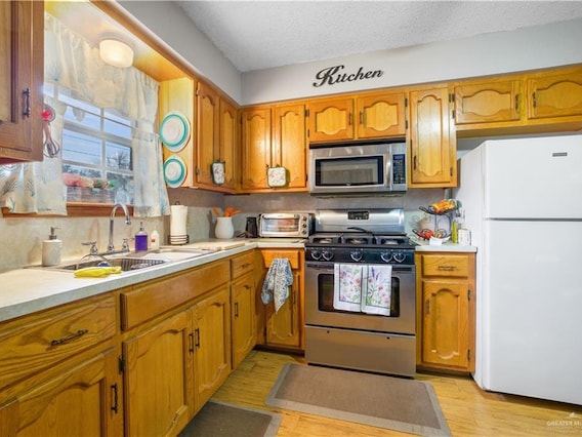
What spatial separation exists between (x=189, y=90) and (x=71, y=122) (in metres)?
0.82

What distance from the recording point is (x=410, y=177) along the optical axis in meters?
2.43

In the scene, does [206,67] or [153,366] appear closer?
[153,366]

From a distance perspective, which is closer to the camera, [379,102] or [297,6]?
[297,6]

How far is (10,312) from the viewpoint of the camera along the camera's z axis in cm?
71

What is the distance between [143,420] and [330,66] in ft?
8.91

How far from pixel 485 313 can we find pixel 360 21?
2.12 m

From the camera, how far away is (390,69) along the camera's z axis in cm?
241

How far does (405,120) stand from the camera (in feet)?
7.96

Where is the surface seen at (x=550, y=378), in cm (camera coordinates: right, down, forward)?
(151, 93, 175)

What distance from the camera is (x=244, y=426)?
1541 mm

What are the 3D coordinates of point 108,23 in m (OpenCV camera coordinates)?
(-0.96, -1.02, 1.45)

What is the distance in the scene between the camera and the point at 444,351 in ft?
6.80

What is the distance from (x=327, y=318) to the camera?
216 centimetres

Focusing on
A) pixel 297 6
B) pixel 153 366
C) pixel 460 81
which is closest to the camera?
pixel 153 366

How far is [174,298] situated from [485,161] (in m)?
1.98

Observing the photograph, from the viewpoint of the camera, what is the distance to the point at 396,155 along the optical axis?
2392 millimetres

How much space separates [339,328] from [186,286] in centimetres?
123

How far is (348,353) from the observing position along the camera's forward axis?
2116 millimetres

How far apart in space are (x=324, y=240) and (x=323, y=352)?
2.77ft

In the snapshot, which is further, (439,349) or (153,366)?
(439,349)

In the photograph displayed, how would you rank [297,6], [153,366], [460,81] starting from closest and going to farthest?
[153,366]
[297,6]
[460,81]

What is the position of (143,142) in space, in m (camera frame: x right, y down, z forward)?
(-1.03, -0.53, 1.96)
